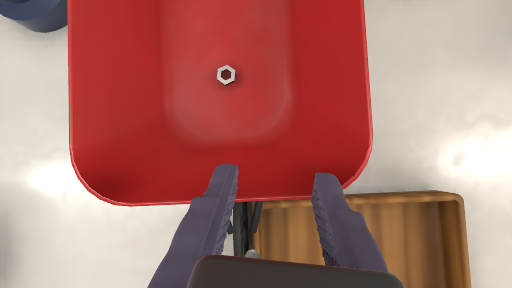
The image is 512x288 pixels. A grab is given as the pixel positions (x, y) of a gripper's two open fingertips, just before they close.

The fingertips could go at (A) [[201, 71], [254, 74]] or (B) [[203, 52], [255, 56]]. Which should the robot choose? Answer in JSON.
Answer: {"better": "A", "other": "misses"}

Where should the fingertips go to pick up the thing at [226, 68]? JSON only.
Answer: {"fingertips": [[207, 86], [247, 68]]}

